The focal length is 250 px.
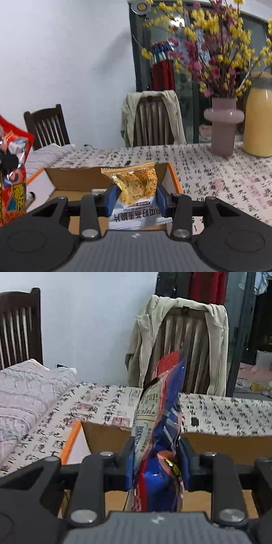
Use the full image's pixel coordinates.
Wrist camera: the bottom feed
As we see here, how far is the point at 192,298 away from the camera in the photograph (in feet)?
4.439

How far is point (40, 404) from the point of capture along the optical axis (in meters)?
0.471

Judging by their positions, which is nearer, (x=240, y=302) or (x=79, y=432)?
(x=79, y=432)

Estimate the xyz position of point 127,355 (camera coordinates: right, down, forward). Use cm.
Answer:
(-5.0, -29.8, 142.5)

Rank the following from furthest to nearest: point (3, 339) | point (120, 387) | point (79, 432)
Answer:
point (3, 339) → point (120, 387) → point (79, 432)

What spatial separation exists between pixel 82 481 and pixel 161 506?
5.2 cm

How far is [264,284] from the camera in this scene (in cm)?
209.4

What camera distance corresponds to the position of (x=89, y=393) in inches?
23.55

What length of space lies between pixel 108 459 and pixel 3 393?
1.543 ft

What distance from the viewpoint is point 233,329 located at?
6.529 feet

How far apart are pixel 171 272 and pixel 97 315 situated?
0.671m

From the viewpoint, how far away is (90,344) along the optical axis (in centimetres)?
179.3

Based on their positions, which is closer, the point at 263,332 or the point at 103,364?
the point at 103,364

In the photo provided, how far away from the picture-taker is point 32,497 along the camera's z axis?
2.77 inches

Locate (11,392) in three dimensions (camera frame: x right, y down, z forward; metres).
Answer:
(-0.268, -0.028, 0.495)

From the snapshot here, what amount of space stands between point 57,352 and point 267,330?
8.817 ft

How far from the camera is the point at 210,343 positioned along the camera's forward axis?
1.284 meters
